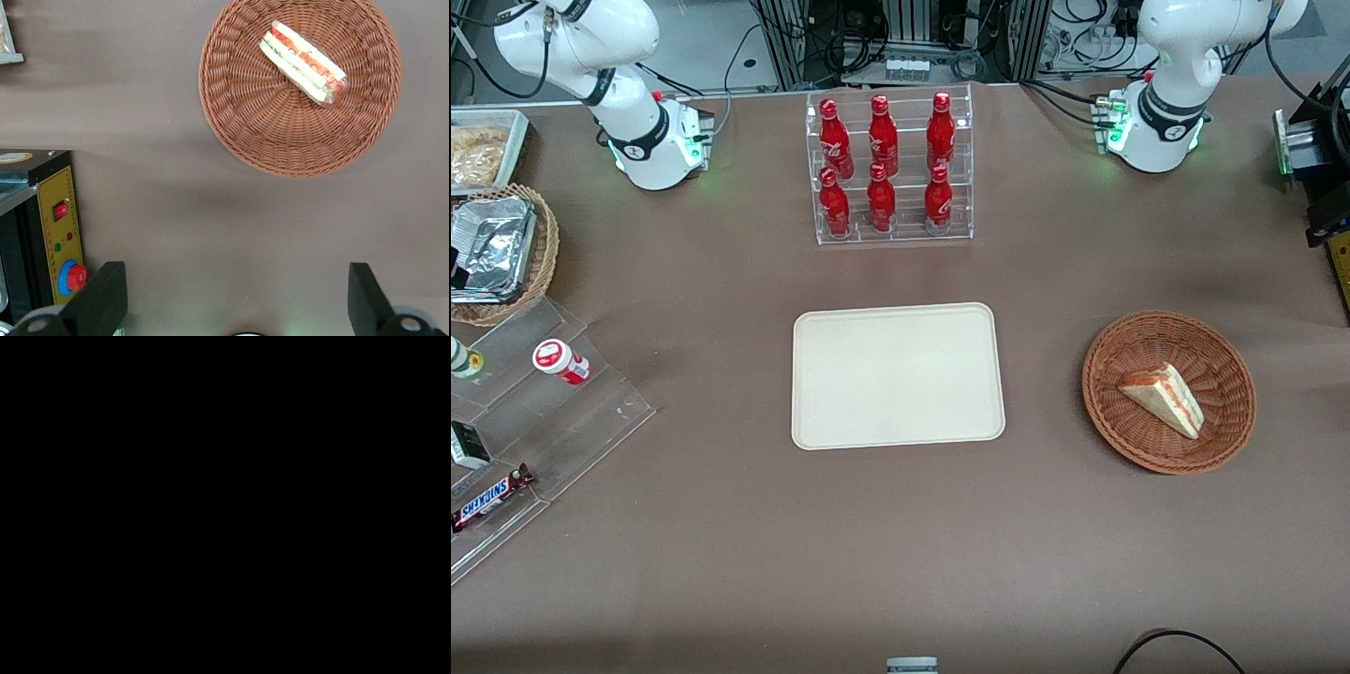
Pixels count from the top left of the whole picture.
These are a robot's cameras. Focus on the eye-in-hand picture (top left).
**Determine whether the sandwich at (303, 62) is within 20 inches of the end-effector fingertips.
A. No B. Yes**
B. Yes

